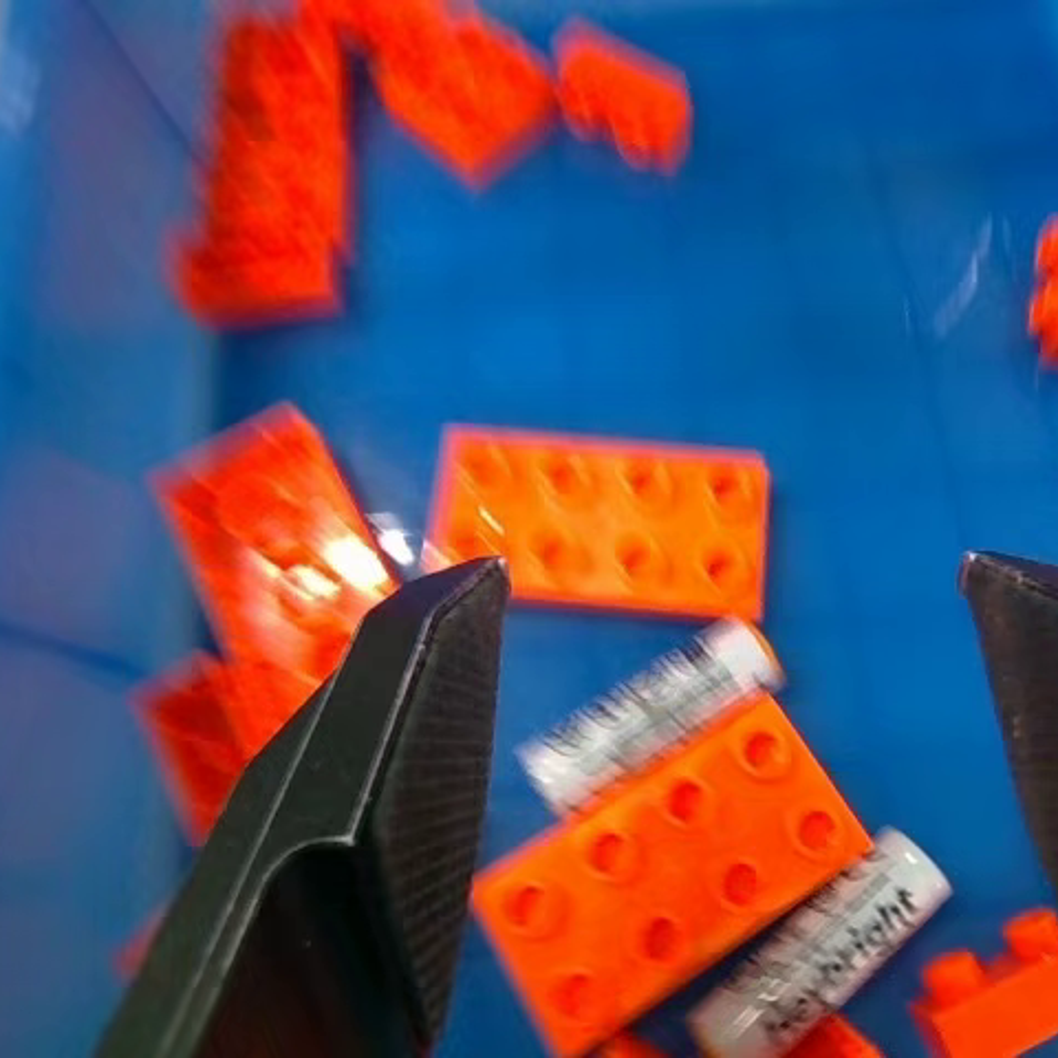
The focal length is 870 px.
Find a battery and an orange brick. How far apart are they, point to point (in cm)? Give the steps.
Battery: at (843, 935), depth ≈ 13.3 cm
Orange brick: at (638, 891), depth ≈ 13.1 cm
Offset across the image ≈ 3.2 cm
Depth offset = 13.3 − 13.1 = 0.2 cm
Total distance = √(offset across the image² + depth offset²) = √(3.2² + 0.2²) = 3.2 cm
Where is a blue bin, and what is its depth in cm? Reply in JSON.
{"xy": [807, 298], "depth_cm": 18.1}
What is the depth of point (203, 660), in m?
0.154
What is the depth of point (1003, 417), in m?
0.171
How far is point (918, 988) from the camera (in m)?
0.139
